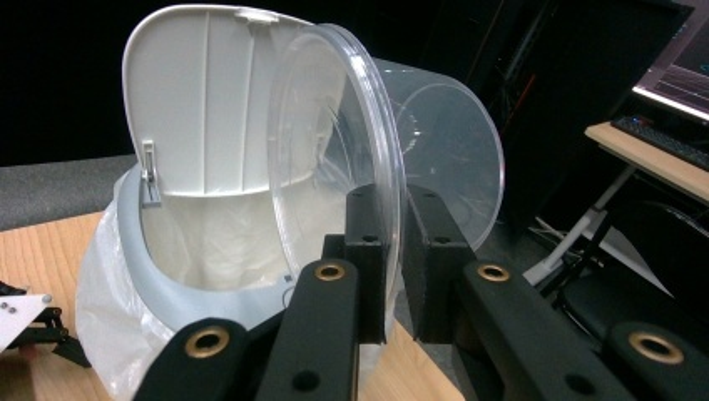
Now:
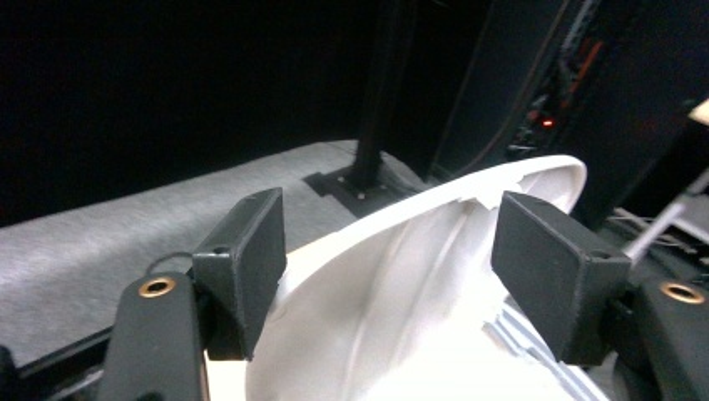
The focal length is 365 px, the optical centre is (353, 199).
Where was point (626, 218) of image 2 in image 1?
[548, 231]
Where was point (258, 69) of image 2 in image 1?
hidden
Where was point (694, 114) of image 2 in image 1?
[588, 132]
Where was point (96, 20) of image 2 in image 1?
out of view
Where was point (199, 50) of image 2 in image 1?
hidden
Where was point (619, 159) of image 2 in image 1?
[540, 174]
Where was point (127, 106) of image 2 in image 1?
[98, 70]
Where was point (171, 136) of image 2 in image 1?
hidden
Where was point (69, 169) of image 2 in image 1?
[31, 121]
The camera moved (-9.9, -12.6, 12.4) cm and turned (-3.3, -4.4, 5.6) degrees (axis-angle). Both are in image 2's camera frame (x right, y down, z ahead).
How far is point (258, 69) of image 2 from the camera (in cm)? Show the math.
In image 1: hidden, so can't triangulate
Estimated depth ≈ 121.0 cm
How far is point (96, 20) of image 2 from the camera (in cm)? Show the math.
In image 1: out of view, so can't triangulate
Estimated depth ≈ 88.7 cm
